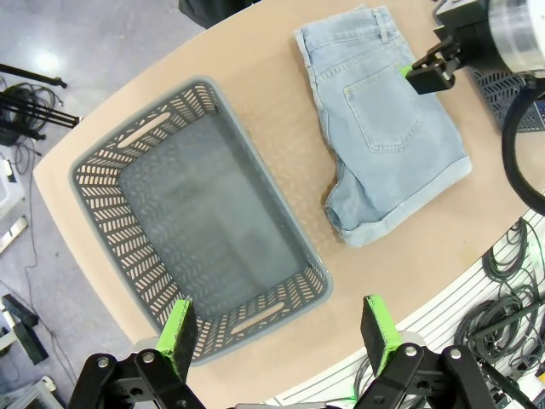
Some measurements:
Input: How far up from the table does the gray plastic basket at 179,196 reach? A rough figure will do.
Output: About 12 centimeters.
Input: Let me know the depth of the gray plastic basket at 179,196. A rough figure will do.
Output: About 46 centimeters.
